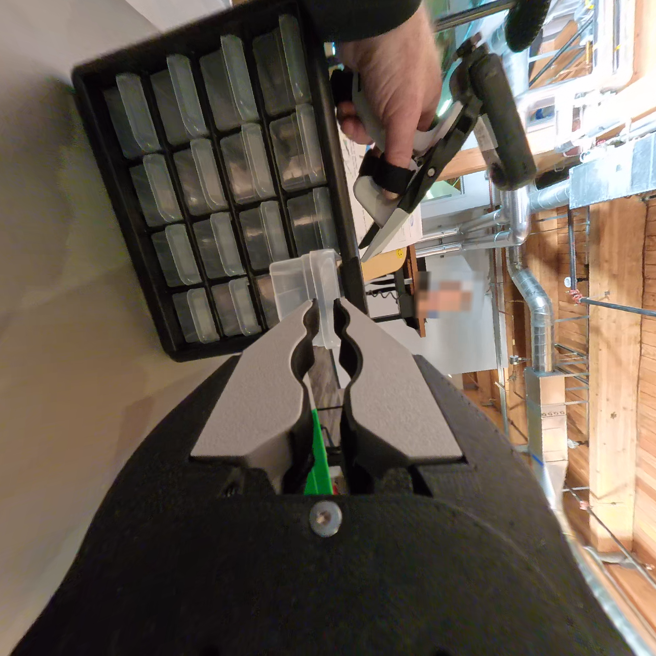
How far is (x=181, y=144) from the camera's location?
243 mm

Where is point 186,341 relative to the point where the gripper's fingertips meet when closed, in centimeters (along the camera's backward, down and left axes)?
(-13.8, 2.9, 14.9)

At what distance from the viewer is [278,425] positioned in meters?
0.07

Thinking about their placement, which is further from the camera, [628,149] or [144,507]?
[628,149]

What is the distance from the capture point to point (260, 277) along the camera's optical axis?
264 mm

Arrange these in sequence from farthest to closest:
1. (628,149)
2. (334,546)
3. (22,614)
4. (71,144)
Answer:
(628,149), (71,144), (22,614), (334,546)

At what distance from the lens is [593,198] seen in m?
2.02

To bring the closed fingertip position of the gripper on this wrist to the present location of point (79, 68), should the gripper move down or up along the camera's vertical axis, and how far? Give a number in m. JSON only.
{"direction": "up", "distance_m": 0.195}

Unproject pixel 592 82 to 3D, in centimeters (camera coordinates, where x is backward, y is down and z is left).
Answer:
(-208.3, -186.1, -200.0)

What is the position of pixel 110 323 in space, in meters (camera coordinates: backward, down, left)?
(-0.236, -0.004, 0.186)

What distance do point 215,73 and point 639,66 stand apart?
370.9 centimetres

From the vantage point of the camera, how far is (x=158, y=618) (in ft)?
0.13

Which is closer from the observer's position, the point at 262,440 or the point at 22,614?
the point at 262,440

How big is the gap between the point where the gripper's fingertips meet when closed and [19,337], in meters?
0.20

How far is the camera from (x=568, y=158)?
2.77 meters

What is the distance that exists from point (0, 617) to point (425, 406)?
250 millimetres

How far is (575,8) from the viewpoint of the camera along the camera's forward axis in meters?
2.51

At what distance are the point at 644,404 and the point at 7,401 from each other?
4400mm

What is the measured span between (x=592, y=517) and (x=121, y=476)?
16.566 feet

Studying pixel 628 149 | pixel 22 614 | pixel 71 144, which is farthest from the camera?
pixel 628 149

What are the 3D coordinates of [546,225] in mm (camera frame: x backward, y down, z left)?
(-3545, -1318, -2814)

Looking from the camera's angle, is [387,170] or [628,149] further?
[628,149]

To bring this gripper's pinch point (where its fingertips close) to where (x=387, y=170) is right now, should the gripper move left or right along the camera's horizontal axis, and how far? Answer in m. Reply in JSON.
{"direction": "right", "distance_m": 0.052}

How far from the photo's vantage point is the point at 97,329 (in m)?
0.22

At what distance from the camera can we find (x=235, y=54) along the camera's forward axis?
21.3cm

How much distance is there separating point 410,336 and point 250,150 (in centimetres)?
479.5

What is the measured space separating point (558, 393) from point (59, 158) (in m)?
4.18
